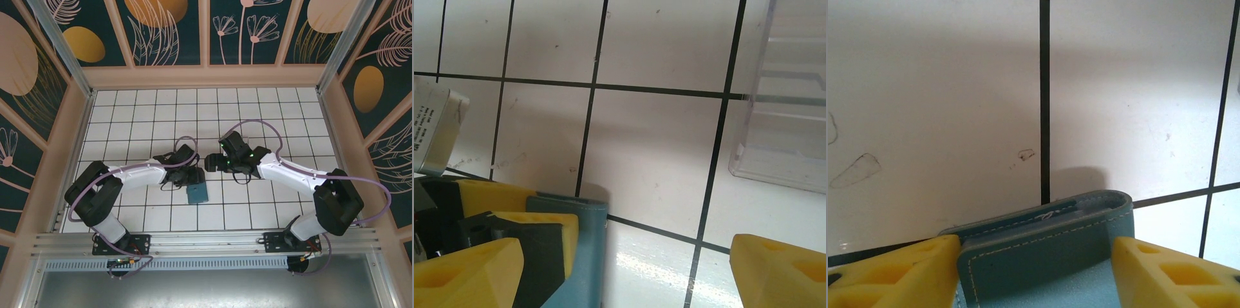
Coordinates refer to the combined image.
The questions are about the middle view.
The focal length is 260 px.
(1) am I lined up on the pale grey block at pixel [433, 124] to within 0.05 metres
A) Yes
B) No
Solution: B) No
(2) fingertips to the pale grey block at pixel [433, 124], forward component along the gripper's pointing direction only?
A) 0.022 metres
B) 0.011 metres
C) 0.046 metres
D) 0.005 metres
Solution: C) 0.046 metres
